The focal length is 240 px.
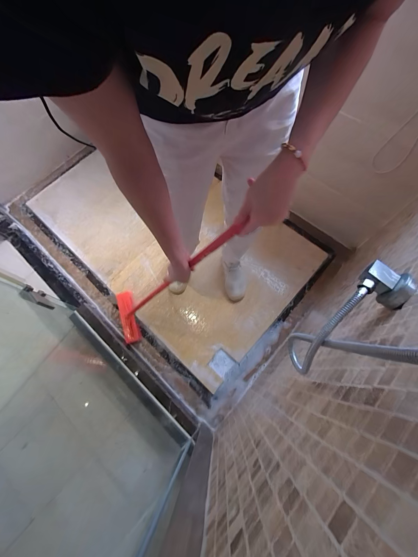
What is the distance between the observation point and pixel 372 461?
0.20 meters

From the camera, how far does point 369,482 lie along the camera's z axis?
192 millimetres

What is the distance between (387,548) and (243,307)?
1.00 m

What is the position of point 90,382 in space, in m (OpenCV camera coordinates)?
(-0.528, 0.464, 1.070)

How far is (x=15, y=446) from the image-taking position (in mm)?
948

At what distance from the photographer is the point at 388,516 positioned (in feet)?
0.53

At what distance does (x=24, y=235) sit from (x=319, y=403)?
60.44 inches

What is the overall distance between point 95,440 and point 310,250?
51.62 inches

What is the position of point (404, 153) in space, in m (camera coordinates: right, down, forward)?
(0.630, -0.404, 0.779)

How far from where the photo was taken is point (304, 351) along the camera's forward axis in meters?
0.72

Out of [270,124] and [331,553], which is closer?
[331,553]

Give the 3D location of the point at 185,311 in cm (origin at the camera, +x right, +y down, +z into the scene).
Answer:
(-11.5, 16.0, 115.8)

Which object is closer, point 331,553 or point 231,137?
point 331,553

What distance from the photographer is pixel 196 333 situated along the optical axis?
1.12 m

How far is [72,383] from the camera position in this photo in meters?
1.06

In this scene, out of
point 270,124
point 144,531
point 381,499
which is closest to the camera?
point 381,499

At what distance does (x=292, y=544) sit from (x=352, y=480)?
0.08 meters

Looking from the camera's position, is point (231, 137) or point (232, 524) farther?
point (231, 137)

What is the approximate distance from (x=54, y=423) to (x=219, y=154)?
3.920 ft

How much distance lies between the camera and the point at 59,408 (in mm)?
1022

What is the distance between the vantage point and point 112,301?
1195 mm

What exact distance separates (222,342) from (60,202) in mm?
1188

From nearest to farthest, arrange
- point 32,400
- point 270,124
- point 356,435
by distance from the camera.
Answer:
1. point 356,435
2. point 270,124
3. point 32,400
